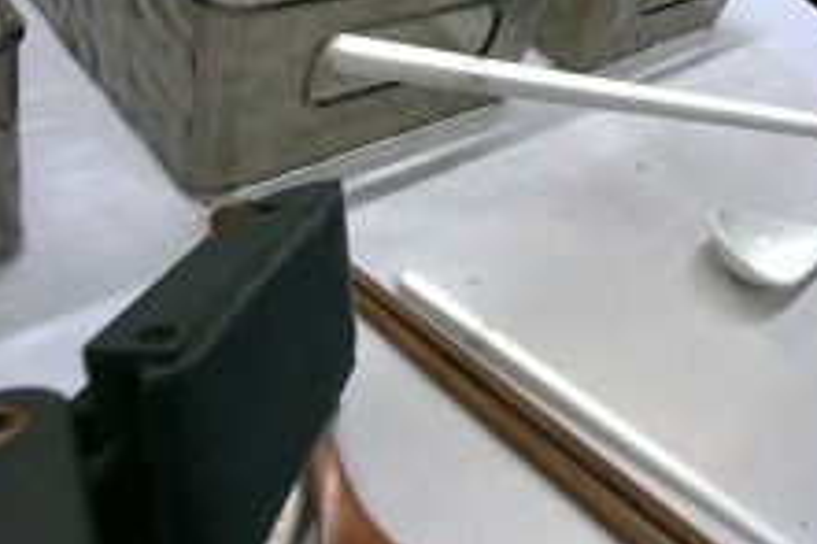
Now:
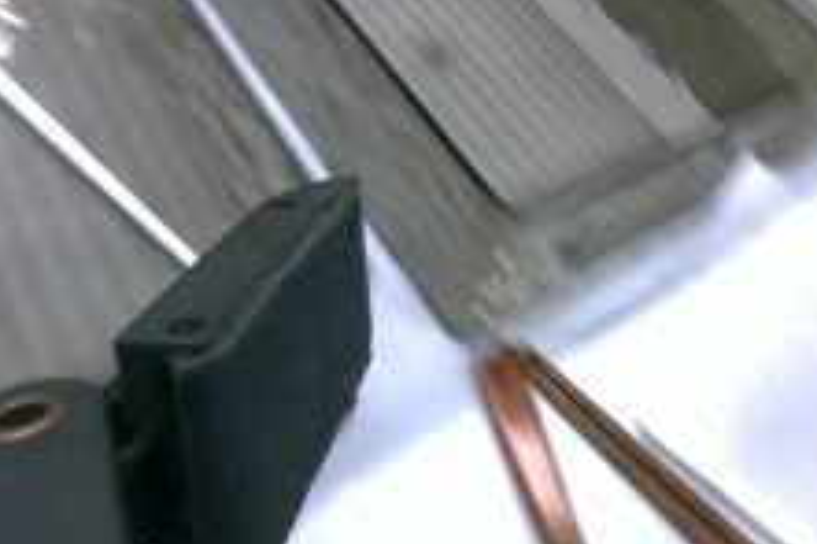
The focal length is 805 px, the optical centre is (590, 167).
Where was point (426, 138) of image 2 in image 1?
out of view
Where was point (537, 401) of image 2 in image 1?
hidden
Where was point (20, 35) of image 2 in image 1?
out of view
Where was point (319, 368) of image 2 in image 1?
on the gripper
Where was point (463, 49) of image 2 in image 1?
out of view
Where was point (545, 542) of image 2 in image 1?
hidden
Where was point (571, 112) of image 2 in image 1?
hidden
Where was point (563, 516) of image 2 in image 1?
hidden
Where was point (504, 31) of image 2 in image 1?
out of view
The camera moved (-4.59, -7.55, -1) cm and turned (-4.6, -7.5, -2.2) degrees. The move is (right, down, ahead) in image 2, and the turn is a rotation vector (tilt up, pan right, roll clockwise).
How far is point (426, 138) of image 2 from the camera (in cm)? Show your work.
Same point in image 1: out of view, so can't triangulate
Estimated depth ≈ 24.6 cm
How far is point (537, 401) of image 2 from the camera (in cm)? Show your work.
Same point in image 1: hidden, so can't triangulate
Estimated depth ≈ 27.8 cm
